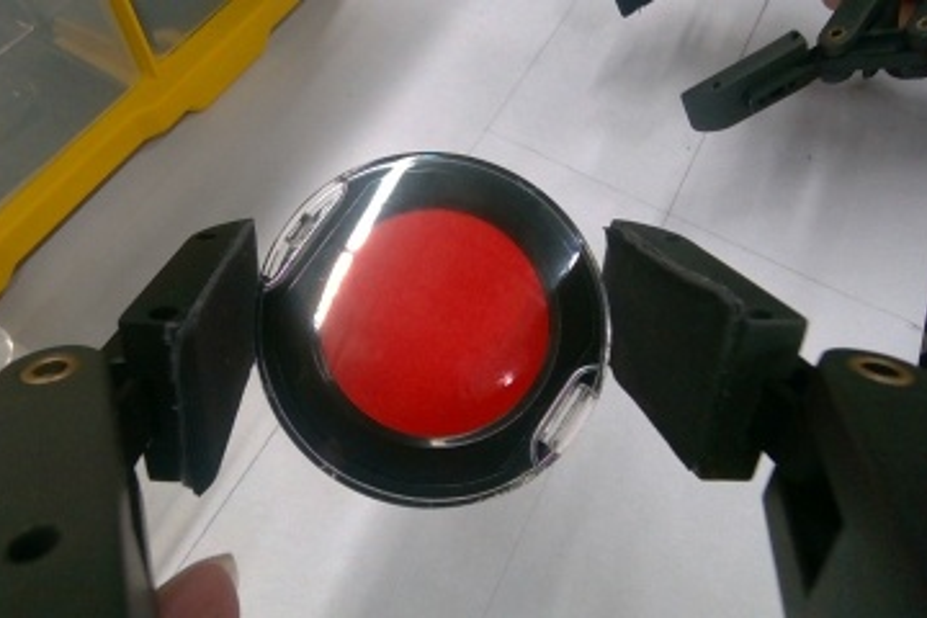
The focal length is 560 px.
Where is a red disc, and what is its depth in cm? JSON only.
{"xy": [433, 310], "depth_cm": 9.2}
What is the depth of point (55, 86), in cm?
21.3
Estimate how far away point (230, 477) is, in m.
0.20
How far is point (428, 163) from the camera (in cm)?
9.4
